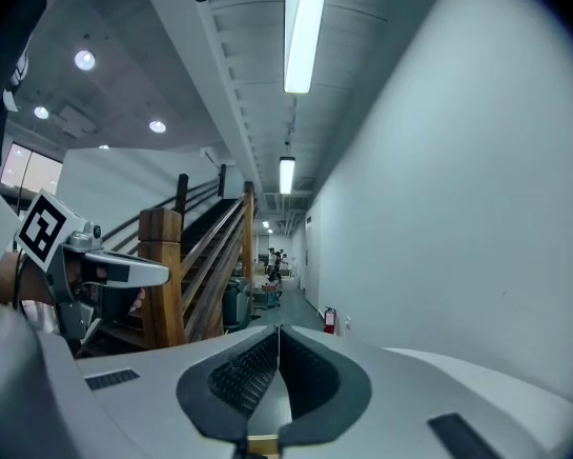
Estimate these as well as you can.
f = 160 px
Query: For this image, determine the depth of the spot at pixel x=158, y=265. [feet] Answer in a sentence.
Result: That's 0.5 feet.
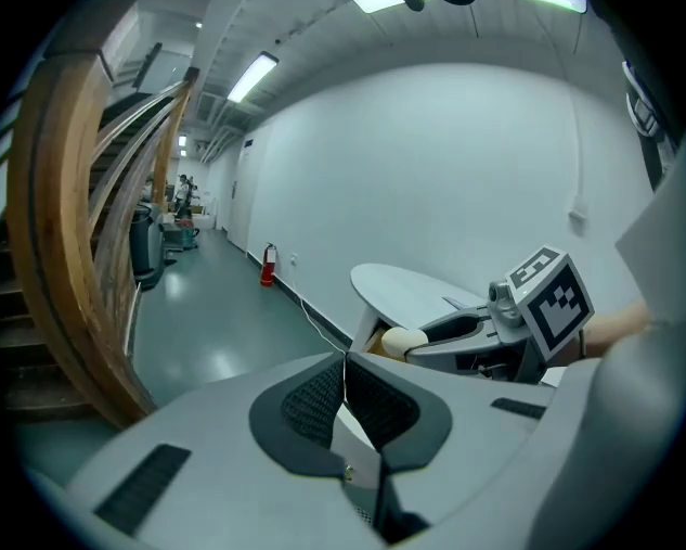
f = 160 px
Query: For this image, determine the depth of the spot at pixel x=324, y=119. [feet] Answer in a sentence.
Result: That's 3.9 feet.
